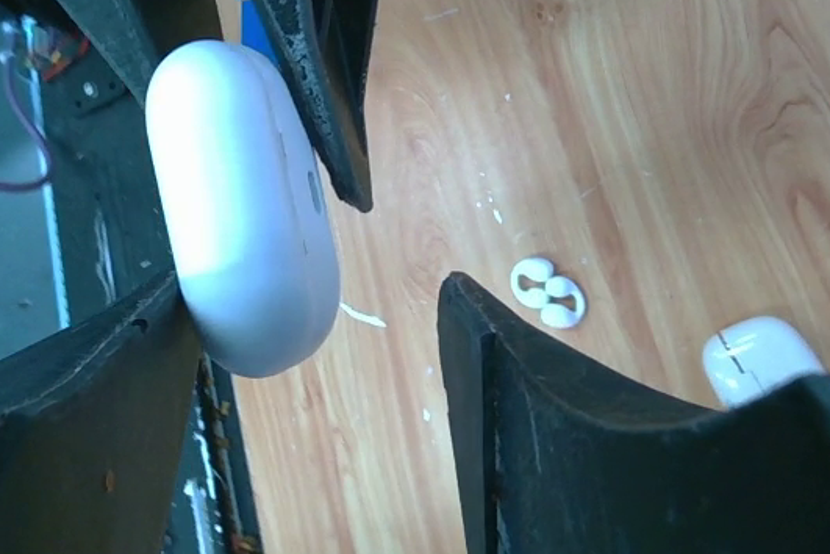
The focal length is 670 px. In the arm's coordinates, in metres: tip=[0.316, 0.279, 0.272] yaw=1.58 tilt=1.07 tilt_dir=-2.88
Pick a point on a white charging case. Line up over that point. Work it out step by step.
White charging case: at (230, 147)
Spot straight below the gripper: (319, 279)
Error right in the picture ≈ -0.002 m
Error up in the picture ≈ 0.024 m
Picture right, in the arm's axes = (cos(yaw), sin(yaw)) = (cos(1.58), sin(1.58)) = (-0.009, 1.000)
Picture up, in the arm's axes = (-sin(yaw), cos(yaw)) = (-1.000, -0.009)
Move = error right × picture right + error up × picture up = -0.002 × (-0.009, 1.000) + 0.024 × (-1.000, -0.009) = (-0.024, -0.002) m
New position = tip + move = (0.316, 0.279) + (-0.024, -0.002) = (0.292, 0.277) m
Length of the move = √((-0.024)² + (-0.002)²) = 0.024 m
Already lined up (within 0.02 m)? 0.024 ≥ 0.02, so no
